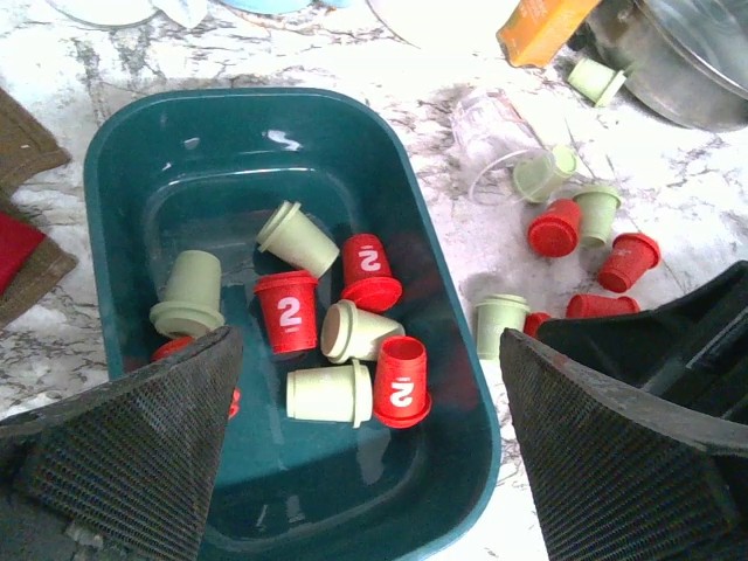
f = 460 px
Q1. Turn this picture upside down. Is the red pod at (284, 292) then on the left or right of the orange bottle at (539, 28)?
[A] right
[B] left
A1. A

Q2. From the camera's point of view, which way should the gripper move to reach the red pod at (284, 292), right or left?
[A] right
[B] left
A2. B

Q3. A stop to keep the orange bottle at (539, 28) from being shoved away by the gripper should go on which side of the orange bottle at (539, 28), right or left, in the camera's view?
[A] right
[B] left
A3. A

